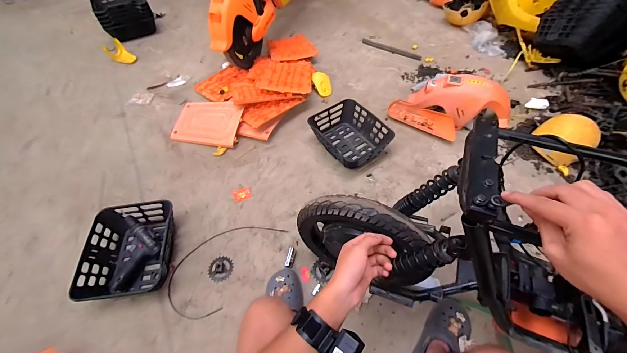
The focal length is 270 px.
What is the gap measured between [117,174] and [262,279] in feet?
2.559

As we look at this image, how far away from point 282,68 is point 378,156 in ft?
2.386

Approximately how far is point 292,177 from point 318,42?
1.087m

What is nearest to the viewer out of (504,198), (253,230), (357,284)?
(504,198)

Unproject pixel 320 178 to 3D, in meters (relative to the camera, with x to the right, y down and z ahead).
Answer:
(0.031, 0.008, 1.174)

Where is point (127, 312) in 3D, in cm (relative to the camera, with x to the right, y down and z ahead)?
(-60.4, 44.2, 89.5)

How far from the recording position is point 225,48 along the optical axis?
1.396m

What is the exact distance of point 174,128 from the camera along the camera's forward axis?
4.441 feet

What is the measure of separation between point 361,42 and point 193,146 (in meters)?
1.256

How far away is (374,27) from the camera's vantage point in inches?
75.37

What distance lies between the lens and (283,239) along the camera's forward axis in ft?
3.333

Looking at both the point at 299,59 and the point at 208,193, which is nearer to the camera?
the point at 208,193

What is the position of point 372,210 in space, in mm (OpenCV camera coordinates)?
(135, 79, 631)

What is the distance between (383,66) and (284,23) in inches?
33.40

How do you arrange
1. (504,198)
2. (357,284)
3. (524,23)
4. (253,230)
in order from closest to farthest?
(504,198), (357,284), (253,230), (524,23)

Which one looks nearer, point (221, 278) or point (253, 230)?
point (221, 278)

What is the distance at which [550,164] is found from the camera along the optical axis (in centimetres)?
119.2

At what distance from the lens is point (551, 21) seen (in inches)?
57.24

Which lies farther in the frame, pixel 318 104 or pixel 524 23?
pixel 524 23

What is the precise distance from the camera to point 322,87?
1.479 m

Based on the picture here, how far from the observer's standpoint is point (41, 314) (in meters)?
0.908

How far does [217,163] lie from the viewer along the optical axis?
124.2cm

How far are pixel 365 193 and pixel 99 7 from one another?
2.071 metres
